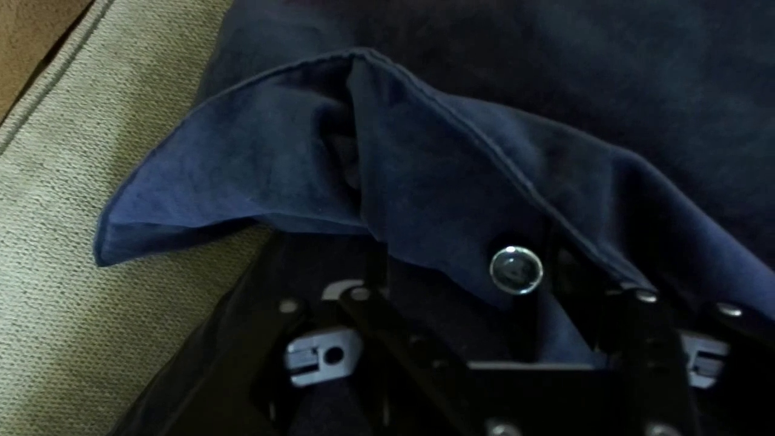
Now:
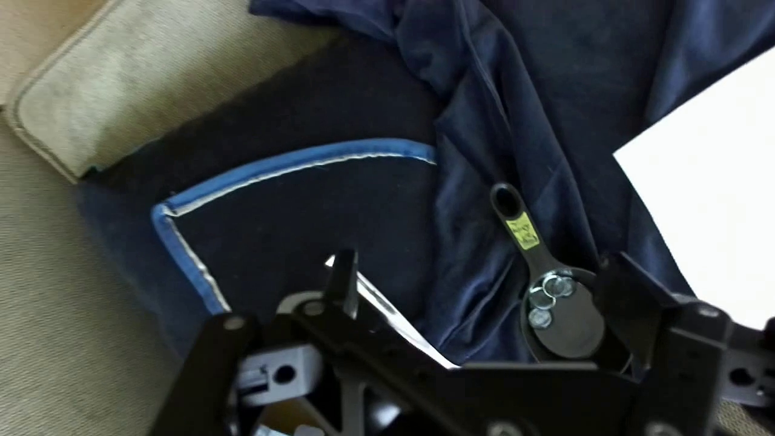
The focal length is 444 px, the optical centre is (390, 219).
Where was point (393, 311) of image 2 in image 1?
out of view
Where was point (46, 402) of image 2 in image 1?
out of view
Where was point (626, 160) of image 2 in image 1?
out of view
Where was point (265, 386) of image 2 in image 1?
on the gripper
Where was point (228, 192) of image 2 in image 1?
out of view
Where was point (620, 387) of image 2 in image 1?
on the gripper
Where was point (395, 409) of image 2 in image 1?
on the gripper
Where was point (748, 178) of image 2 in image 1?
out of view
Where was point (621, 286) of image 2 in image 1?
on the gripper
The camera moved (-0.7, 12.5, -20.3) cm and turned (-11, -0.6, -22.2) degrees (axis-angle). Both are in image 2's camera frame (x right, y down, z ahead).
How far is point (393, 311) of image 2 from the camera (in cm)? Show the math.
Match in image 1: out of view, so can't triangulate
Estimated depth ≈ 36.5 cm
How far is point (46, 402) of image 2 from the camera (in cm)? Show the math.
Match in image 1: out of view, so can't triangulate
Estimated depth ≈ 41.0 cm
